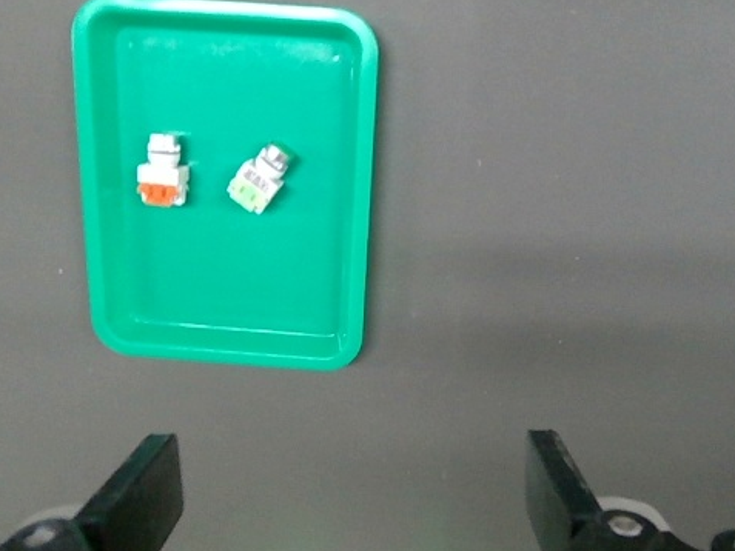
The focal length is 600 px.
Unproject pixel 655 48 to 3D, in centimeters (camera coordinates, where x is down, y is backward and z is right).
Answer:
(-19.8, -49.9, 25.2)

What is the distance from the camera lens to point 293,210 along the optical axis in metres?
0.57

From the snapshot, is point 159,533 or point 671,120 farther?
point 671,120

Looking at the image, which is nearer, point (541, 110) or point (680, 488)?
point (541, 110)

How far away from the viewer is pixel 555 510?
0.404 ft

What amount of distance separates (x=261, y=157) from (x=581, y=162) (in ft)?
0.95

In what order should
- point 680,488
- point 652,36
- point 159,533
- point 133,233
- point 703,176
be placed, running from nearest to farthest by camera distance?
point 159,533
point 652,36
point 703,176
point 133,233
point 680,488

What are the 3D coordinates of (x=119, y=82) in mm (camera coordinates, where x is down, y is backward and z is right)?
(-177, -545, -227)

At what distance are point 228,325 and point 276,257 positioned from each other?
8.9cm

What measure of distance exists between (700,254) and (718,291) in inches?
1.70

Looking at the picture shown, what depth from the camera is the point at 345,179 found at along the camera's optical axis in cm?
55.5

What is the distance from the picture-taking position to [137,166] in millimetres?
542

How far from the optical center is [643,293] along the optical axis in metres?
0.57

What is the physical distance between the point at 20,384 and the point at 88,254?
7.38 inches

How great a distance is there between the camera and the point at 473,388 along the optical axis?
61.1 centimetres

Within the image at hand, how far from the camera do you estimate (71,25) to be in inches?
20.01

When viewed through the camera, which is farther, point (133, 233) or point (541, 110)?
point (133, 233)

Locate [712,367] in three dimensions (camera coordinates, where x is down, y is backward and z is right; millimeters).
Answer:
(92, -584, 345)

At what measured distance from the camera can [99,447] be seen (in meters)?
0.67

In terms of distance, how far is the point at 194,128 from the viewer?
1.816 feet

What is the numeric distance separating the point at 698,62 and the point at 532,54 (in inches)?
5.75

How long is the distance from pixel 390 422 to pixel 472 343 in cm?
12.2

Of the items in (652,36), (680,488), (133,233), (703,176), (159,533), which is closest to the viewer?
(159,533)
